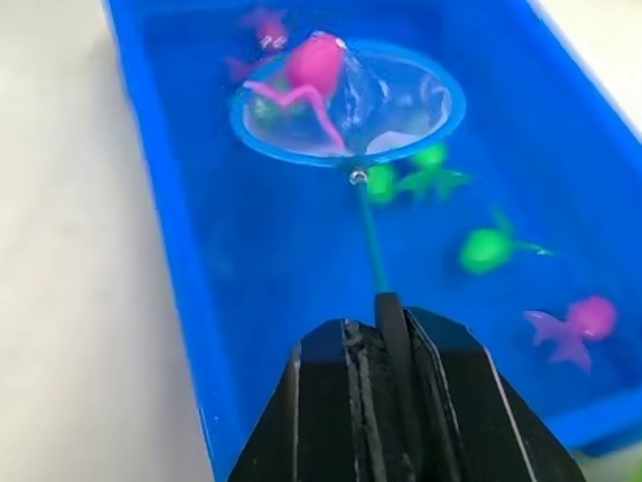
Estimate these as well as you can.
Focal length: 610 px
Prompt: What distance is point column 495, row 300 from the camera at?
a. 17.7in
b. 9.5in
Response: b

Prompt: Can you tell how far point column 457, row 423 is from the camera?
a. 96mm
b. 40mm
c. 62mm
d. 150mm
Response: c

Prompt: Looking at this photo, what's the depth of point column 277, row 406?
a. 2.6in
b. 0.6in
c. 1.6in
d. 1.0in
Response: a

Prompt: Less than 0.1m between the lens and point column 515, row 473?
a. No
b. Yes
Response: b

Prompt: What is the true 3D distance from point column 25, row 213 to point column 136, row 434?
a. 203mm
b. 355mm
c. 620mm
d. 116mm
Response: d

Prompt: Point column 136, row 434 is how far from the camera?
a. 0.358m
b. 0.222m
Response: b

